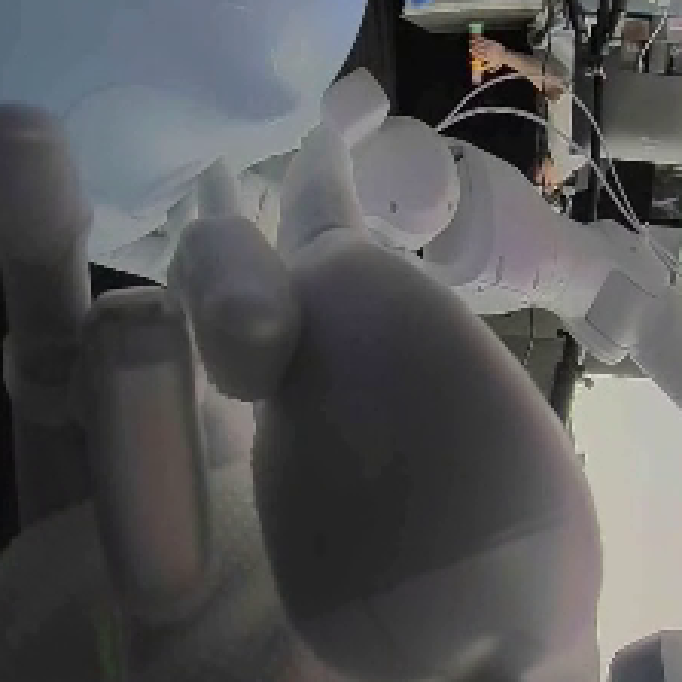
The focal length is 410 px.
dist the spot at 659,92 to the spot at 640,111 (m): 0.09
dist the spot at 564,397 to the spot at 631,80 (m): 0.95
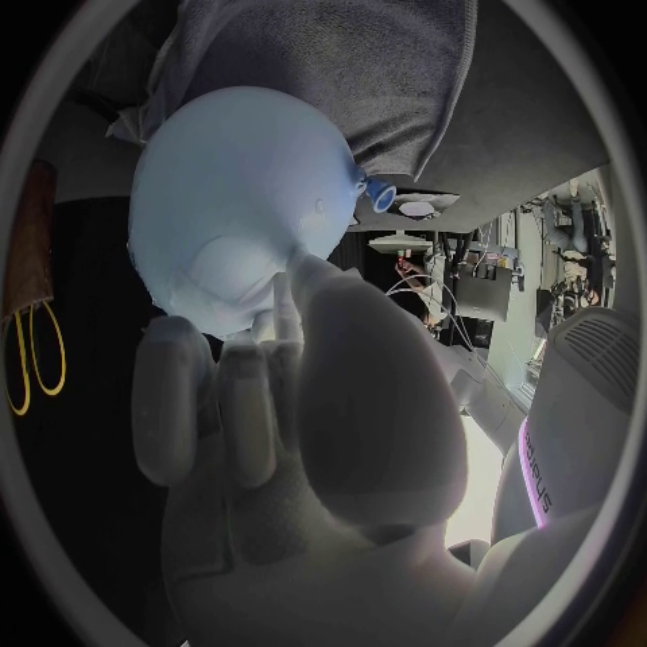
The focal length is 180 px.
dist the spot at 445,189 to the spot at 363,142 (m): 0.20
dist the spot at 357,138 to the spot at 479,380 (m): 0.44
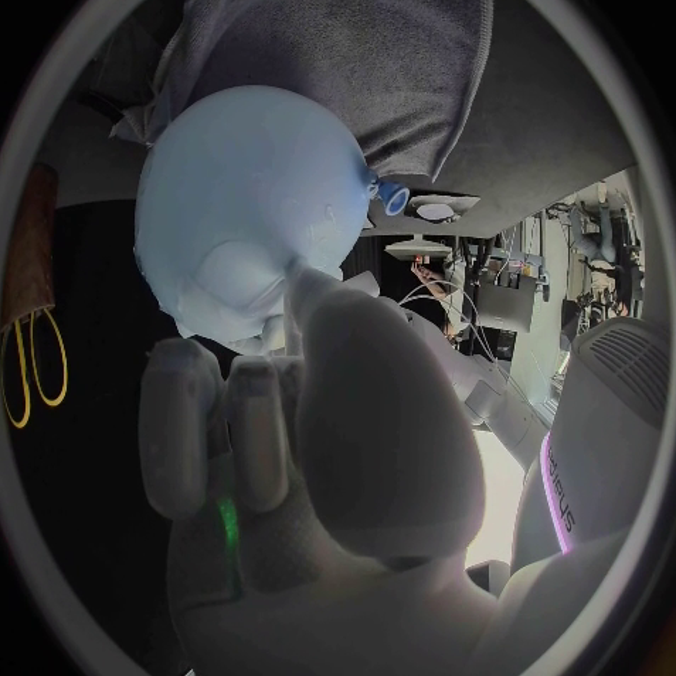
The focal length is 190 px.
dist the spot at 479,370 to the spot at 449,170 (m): 0.31
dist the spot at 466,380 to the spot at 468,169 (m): 0.31
